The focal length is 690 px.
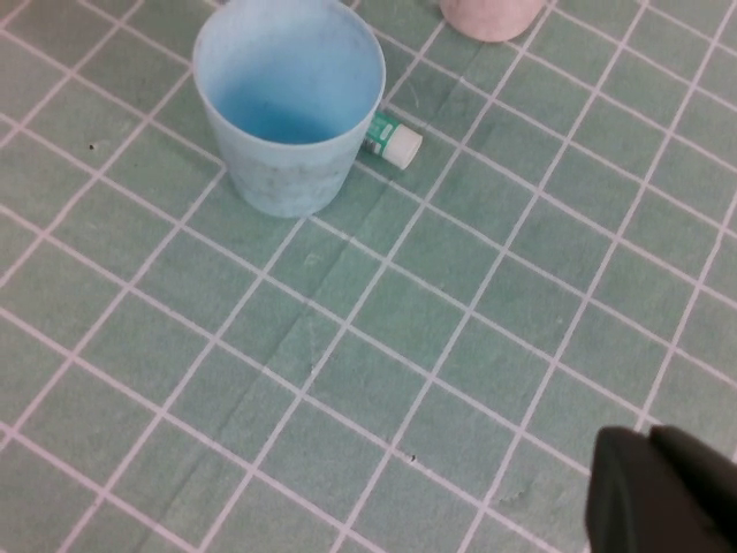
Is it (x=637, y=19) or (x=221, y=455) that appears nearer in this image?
(x=221, y=455)

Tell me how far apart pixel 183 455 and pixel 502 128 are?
0.25m

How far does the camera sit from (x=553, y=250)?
1.260 ft

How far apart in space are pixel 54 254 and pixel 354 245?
0.491 ft

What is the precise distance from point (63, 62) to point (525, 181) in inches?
10.36

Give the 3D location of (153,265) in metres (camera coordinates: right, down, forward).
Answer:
(-0.104, -0.011, 0.352)

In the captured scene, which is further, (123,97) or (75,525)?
(123,97)

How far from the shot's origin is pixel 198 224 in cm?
36.3

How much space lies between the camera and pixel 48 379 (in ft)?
1.07

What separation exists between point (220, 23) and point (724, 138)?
0.31 m

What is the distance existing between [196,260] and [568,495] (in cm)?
21.7

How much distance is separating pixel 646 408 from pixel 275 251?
207mm

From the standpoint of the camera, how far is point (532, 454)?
0.34 meters

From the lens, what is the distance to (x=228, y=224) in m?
0.37

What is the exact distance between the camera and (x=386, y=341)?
35.5cm

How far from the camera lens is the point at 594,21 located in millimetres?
444

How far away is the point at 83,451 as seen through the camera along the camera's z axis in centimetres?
31.8

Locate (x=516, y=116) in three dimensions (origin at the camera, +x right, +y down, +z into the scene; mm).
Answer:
(92, -100, 411)

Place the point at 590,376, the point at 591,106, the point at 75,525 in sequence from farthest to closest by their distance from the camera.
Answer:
the point at 591,106 → the point at 590,376 → the point at 75,525

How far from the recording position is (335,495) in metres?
0.33

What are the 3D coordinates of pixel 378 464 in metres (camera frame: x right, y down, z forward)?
(0.009, 0.085, 0.332)

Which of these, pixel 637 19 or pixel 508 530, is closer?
pixel 508 530

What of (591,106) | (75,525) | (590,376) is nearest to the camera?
(75,525)
